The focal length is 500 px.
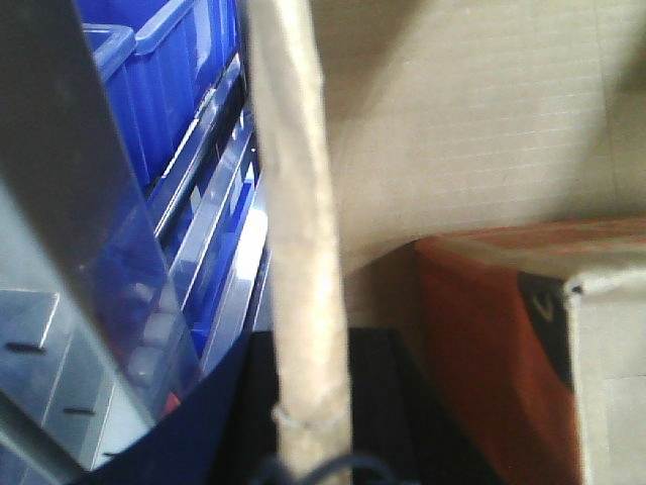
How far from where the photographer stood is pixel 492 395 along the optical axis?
15.9 centimetres

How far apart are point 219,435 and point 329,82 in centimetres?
19.7

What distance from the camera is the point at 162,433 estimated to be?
7.4cm

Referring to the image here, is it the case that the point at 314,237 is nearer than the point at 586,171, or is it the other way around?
the point at 314,237

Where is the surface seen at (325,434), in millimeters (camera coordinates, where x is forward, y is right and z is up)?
(71, 2, -30)

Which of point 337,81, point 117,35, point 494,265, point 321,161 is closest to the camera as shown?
point 321,161

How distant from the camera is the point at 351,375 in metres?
0.087

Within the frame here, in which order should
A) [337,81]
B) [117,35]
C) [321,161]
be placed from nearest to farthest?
[321,161] < [337,81] < [117,35]

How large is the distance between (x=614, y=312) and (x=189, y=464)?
89 millimetres

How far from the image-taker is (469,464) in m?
0.066

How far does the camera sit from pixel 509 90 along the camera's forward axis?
246mm

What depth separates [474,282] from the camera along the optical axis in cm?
15.5

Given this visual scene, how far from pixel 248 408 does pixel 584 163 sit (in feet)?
0.757

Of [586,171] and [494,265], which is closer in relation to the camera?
[494,265]

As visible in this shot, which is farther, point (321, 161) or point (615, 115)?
point (615, 115)

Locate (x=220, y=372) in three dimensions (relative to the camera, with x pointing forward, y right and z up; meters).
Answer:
(0.091, -0.016, -0.027)

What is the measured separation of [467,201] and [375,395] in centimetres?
18.3

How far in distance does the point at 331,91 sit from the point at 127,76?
12.67 inches

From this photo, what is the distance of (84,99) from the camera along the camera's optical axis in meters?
0.106

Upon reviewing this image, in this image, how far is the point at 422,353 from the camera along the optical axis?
0.805 ft

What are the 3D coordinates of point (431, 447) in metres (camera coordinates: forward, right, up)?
(0.071, 0.017, -0.032)

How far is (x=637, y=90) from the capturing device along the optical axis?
24.7 centimetres

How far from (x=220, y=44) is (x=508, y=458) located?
29.80 inches
